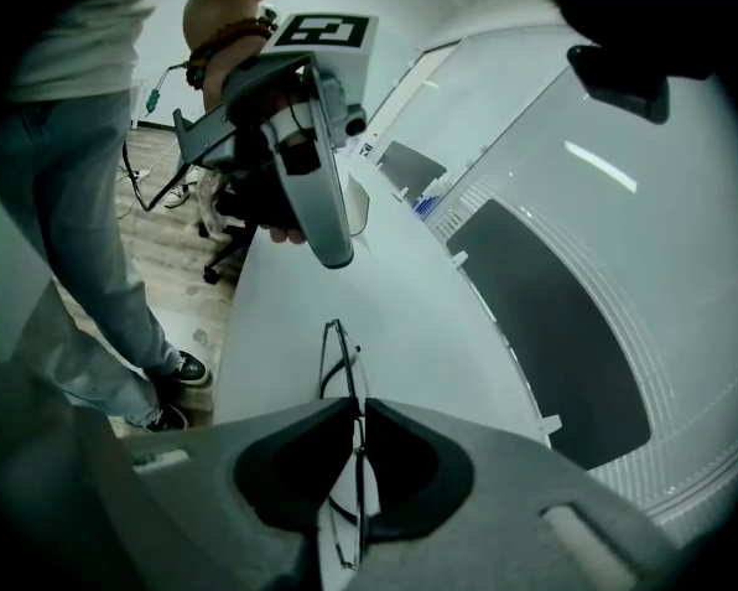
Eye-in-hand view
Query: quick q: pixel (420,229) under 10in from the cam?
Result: no
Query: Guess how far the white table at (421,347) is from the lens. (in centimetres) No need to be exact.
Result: roughly 26cm
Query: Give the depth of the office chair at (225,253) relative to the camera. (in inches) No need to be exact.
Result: roughly 30in
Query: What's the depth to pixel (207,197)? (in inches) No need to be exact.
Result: roughly 21in
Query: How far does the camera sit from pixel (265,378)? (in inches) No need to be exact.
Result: roughly 5in
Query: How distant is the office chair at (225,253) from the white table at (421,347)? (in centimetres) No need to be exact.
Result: roughly 96cm
